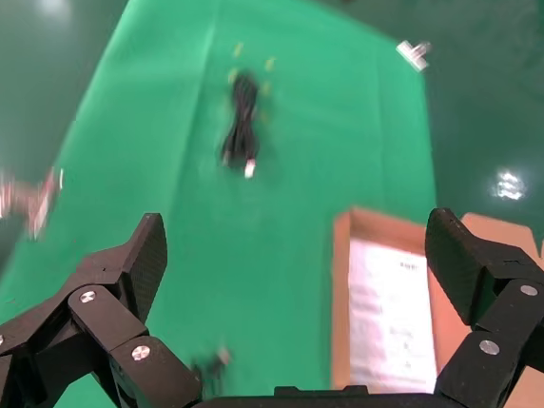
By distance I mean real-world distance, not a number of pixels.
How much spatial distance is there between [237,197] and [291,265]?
122 millimetres

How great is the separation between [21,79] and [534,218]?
93.8cm

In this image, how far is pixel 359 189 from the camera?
26.99 inches

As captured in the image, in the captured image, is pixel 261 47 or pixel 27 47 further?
pixel 261 47

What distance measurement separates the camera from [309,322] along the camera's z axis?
0.55 m

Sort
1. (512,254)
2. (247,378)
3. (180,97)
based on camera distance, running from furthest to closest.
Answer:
(180,97) → (247,378) → (512,254)

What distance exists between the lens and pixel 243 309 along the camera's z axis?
51.9 cm

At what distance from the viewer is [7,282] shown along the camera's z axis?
0.43 metres

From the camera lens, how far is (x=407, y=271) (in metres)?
0.65

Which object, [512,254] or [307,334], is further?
[307,334]

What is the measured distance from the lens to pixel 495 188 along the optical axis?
0.84 meters

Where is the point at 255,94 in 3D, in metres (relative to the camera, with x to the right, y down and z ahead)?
(-0.027, -0.179, 0.678)

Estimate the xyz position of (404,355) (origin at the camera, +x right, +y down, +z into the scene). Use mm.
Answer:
(185, 211, 579)

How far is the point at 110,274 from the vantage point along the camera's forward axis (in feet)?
0.36

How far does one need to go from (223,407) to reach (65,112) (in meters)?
0.56

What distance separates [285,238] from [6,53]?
44.9 centimetres

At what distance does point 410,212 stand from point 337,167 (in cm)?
14.9

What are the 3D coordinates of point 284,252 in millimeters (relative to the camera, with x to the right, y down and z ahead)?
(18, 67, 579)

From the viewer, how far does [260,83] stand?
2.294 ft

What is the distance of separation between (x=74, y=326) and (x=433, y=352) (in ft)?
1.97

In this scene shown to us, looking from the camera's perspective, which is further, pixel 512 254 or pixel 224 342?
pixel 224 342

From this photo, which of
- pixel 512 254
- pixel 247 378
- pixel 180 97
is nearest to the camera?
pixel 512 254

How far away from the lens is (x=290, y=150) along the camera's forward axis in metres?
0.66
